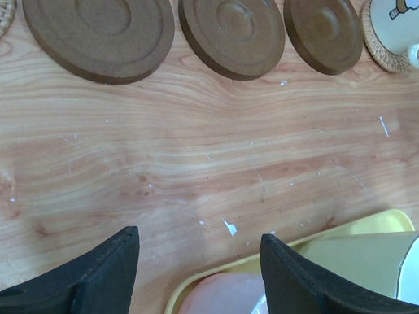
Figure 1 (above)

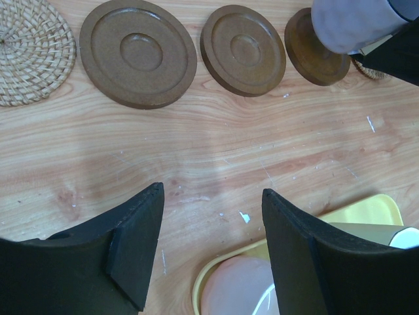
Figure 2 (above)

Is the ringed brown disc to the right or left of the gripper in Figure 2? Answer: left
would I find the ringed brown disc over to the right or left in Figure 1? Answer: left
